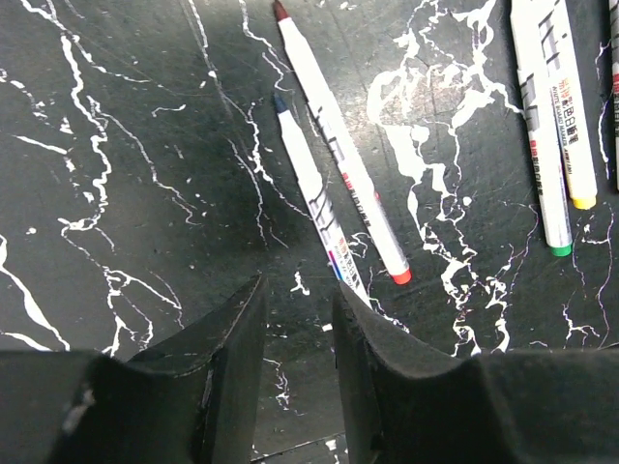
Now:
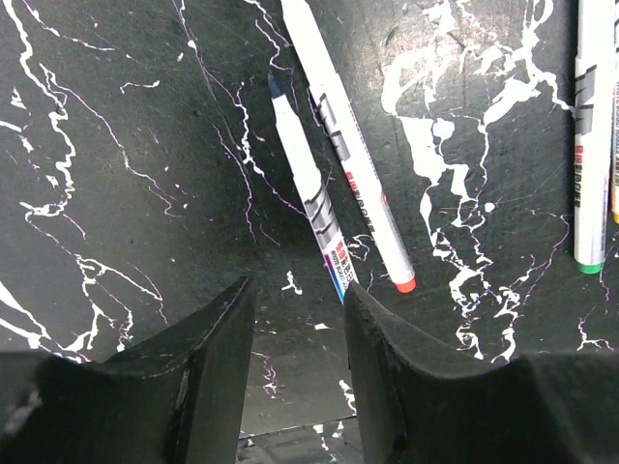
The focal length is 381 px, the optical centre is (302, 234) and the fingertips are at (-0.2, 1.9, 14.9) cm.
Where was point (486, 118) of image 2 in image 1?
[454, 123]
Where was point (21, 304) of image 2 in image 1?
[49, 321]
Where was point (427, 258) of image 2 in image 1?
[419, 252]
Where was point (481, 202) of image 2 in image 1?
[459, 197]
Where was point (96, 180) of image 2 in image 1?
[127, 194]
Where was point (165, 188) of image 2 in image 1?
[187, 198]
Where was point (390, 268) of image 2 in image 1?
[387, 263]
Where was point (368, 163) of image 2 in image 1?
[360, 164]
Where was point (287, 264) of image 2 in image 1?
[295, 265]
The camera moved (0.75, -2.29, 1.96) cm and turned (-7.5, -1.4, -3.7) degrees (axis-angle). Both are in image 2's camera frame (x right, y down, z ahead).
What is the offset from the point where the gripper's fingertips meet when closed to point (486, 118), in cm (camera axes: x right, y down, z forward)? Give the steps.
Match in image 1: (454, 123)
Lens distortion: small
Without the rotation = (454, 123) rotated by (7.5, 1.4, 3.7) degrees = (481, 76)
Shift in y = 76 − 118 = -42 px
Pixels from centre = 76 − 234 = -158 px
Depth = (focal length × move down − pixels from centre × move ahead) / shift = (381 × (-2.29) − (-158) × 1.96) / (-42) = (-872.49 − (-309.68)) / (-42) = -562.81 / (-42) = 13.4 cm
Right of the camera = (x − centre x) × depth / focal length = (486 − 302) × 13.4 / 381 = 6.5 cm
Down from the camera = (y − centre y) × depth / focal length = (118 − 234) × 13.4 / 381 = -4.1 cm
Offset = (right, down, depth) − fingertips = (6.5, -4.1, 13.4) − (-0.2, 1.9, 14.9) = (6.7, -6.0, -1.5) cm
Between the fingers? no
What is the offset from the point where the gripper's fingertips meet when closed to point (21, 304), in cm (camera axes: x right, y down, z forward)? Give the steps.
Match in image 1: (49, 321)
Lens distortion: small
Without the rotation = (49, 321) rotated by (7.5, 1.4, 3.7) degrees = (63, 253)
Shift in y = 253 − 304 = -51 px
Pixels from centre = 253 − 234 = 19 px
Depth = (focal length × move down − pixels from centre × move ahead) / shift = (381 × (-2.29) − 19 × 1.96) / (-51) = (-872.49 − 37.24) / (-51) = -909.73 / (-51) = 17.8 cm
Right of the camera ≈ -13.4 cm
Down from the camera ≈ 3.3 cm
Offset = (right, down, depth) − fingertips = (-13.4, 3.3, 17.8) − (-0.2, 1.9, 14.9) = (-13.2, 1.4, 2.9) cm
Between the fingers? no
